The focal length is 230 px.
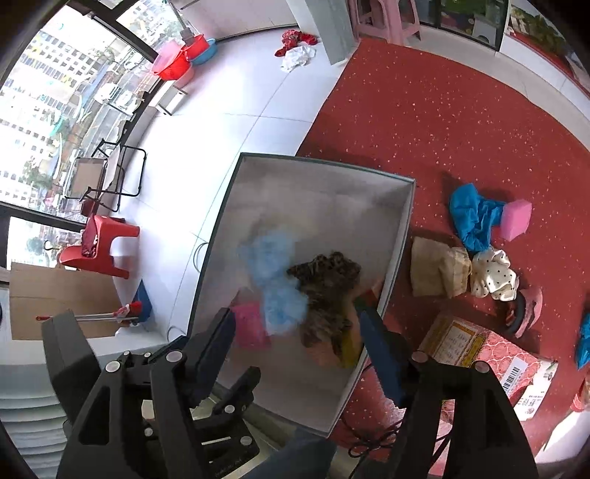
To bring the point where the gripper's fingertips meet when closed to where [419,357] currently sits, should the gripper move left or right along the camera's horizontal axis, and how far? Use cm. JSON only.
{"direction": "right", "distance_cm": 4.7}

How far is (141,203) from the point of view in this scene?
1.343 m

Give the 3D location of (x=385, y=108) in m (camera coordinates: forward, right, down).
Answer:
(0.298, 0.143, -0.235)

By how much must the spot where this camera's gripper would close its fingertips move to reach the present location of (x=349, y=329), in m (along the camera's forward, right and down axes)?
(0.104, 0.055, 0.047)

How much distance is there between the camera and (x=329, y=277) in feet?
0.821

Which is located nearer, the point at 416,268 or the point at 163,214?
the point at 416,268

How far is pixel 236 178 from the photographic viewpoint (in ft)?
0.820

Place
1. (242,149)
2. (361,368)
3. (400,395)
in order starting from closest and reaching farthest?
(400,395), (361,368), (242,149)

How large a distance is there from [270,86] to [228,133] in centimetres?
40.0

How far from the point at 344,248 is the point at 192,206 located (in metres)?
1.085

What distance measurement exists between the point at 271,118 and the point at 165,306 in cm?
119.1

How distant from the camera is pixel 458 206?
0.222 metres

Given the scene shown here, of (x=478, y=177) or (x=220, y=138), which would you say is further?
(x=220, y=138)

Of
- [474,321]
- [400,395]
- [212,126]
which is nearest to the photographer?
[400,395]

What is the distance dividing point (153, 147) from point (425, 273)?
196.6 cm

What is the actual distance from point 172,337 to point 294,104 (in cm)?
143.5

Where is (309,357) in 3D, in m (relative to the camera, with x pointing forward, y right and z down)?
(0.287, 0.017, 0.144)

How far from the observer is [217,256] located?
262 millimetres

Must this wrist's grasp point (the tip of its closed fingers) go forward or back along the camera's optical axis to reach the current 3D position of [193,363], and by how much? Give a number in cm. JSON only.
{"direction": "back", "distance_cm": 5.5}

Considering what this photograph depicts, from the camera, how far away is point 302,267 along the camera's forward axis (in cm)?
27.9

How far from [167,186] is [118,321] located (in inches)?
36.03

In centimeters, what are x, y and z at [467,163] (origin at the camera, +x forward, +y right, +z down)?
(24.7, 25.2, -13.2)

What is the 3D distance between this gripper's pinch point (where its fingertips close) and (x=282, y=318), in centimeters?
13.9

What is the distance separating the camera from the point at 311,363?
28.5 cm

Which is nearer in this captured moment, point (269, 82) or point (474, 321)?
point (474, 321)

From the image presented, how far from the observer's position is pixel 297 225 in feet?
1.036

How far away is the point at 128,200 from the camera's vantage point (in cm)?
143.4
